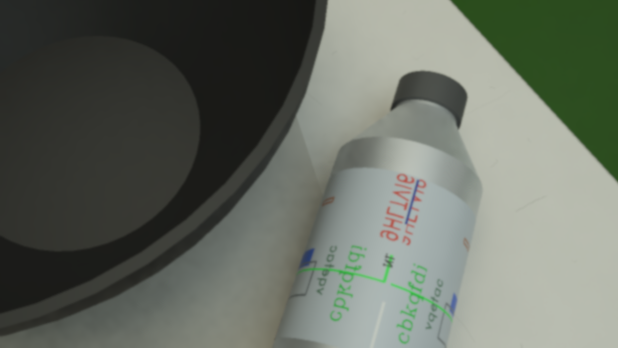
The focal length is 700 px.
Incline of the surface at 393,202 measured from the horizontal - 5 degrees
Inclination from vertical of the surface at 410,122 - 56 degrees
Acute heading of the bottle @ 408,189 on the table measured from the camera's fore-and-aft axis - 21 degrees
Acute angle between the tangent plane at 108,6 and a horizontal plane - 52 degrees
